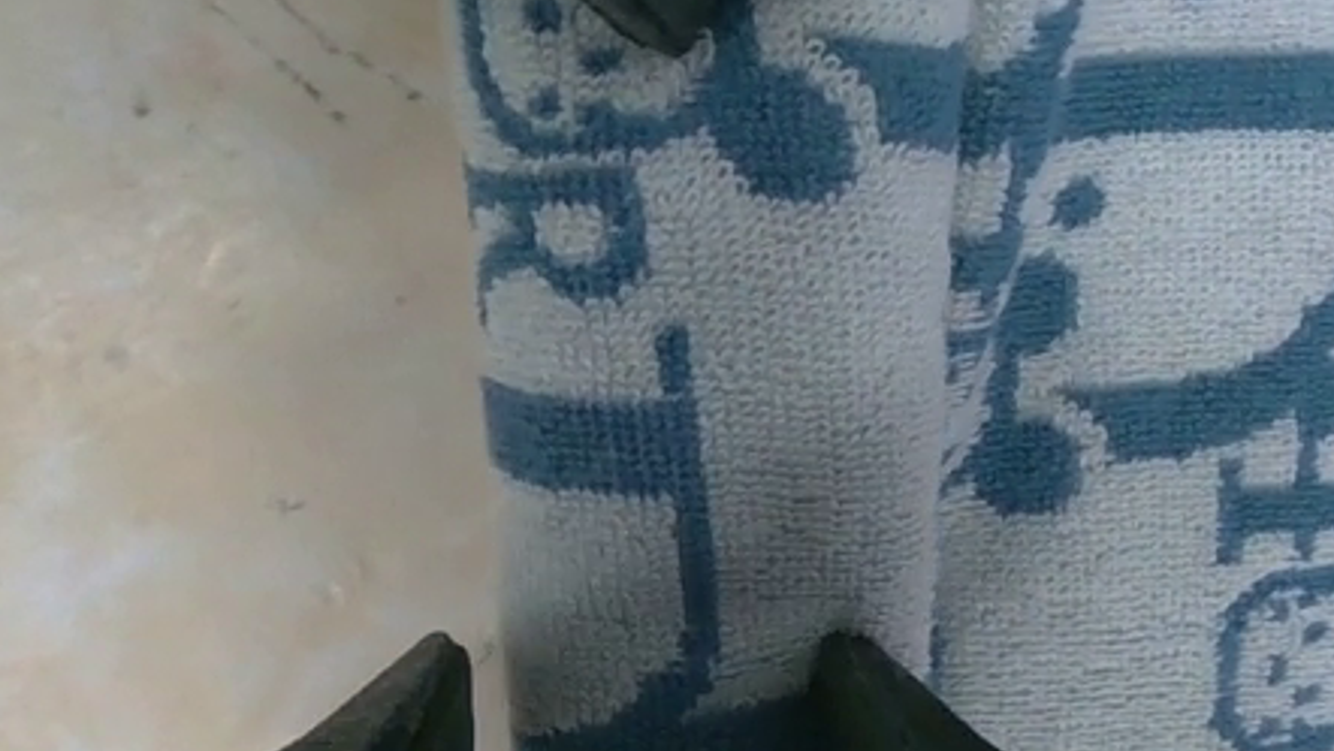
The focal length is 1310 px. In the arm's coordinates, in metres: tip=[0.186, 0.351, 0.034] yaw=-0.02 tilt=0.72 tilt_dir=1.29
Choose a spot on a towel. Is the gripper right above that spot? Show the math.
Towel: pixel (1088, 306)
Spot straight below the gripper: (651, 659)
Error right in the picture ≈ 0.053 m
Error up in the picture ≈ 0.040 m
Picture right, in the arm's axes = (cos(yaw), sin(yaw)) = (cos(-0.02), sin(-0.02)) = (1.000, -0.020)
Picture up, in the arm's axes = (-sin(yaw), cos(yaw)) = (0.020, 1.000)
Move = error right · picture right + error up · picture up = 0.053 · (1.000, -0.020) + 0.040 · (0.020, 1.000) = (0.054, 0.039) m
Goal = tip + move = (0.186, 0.351) + (0.054, 0.039) = (0.240, 0.390) m
Length of the move = √(0.054² + 0.039²) = 0.067 m
Lined up (within 0.02 m)? 0.067 ≥ 0.02, so no
